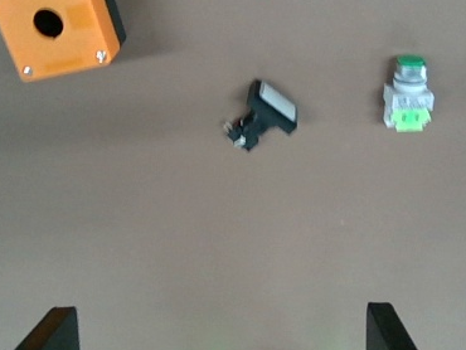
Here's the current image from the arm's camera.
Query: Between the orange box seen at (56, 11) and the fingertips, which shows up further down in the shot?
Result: The fingertips
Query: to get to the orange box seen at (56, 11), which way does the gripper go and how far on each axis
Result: Left by 13.6 centimeters / up by 13.2 centimeters / forward by 20.0 centimeters
